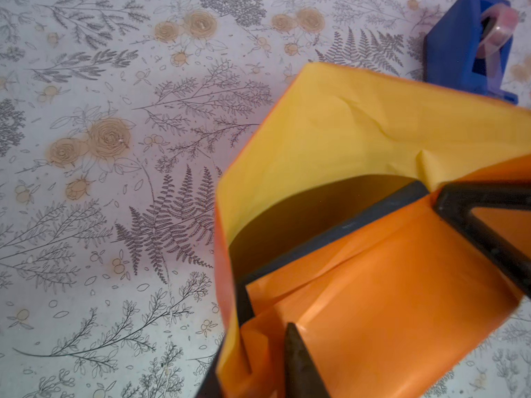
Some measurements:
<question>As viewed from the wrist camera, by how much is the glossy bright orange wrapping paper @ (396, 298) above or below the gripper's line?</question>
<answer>up: 0.8 centimeters</answer>
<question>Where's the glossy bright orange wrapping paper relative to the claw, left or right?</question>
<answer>right</answer>
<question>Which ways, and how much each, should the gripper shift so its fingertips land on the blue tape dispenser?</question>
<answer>right: 22.4 centimeters, then up: 12.0 centimeters, then forward: 23.7 centimeters</answer>
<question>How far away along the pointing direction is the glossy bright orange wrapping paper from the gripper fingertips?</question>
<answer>0.9 centimeters</answer>
